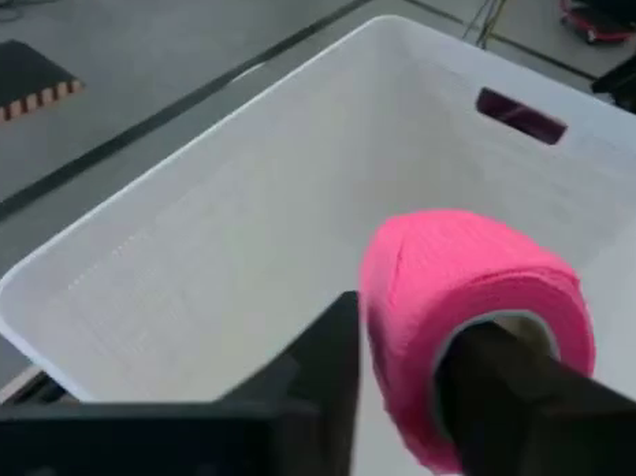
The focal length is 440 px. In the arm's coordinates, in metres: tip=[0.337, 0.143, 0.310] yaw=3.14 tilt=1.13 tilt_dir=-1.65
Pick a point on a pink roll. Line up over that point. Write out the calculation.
Pink roll: at (476, 305)
Going straight down, the gripper lands at: (397, 310)
Offset right in the image: about 0.009 m
Offset up in the image: about -0.015 m
Image right, in the arm's axes = (cos(yaw), sin(yaw)) = (cos(3.14), sin(3.14)) = (-1.000, 0.002)
Image up, in the arm's axes = (-sin(yaw), cos(yaw)) = (-0.002, -1.000)
Move = offset right * image right + offset up * image up = 0.009 * (-1.000, 0.002) + (-0.015) * (-0.002, -1.000) = (-0.009, 0.015) m
Target = tip + move = (0.337, 0.143) + (-0.009, 0.015) = (0.328, 0.158) m
Distance to move = sqrt((-0.009)^2 + 0.015^2) = 0.017 m
Lined up before moving (within 0.02 m)? 0.017 < 0.02, so yes
